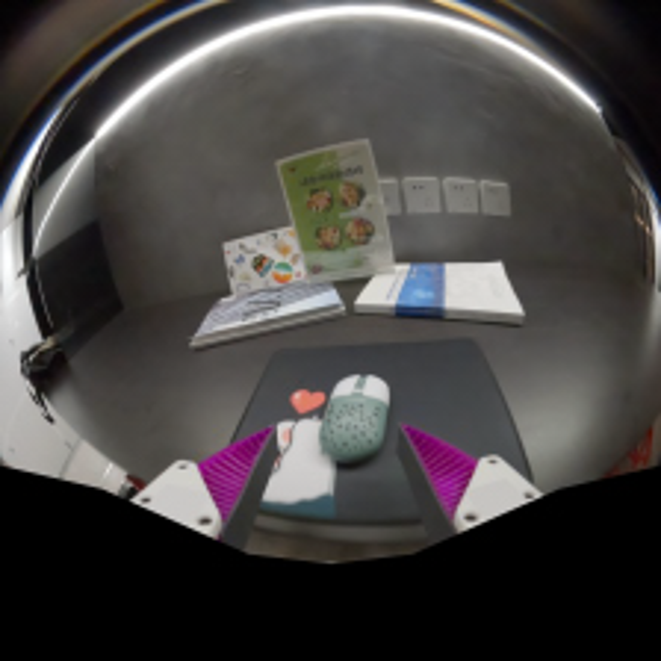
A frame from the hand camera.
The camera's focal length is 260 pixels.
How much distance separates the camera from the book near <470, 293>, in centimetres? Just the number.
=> 41.4
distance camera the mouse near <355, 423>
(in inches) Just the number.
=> 8.5
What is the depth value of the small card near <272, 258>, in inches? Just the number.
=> 25.5
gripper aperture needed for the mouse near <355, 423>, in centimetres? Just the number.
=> 5.7
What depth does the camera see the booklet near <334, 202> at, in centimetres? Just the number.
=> 51.7
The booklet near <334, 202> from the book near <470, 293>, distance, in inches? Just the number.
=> 13.4
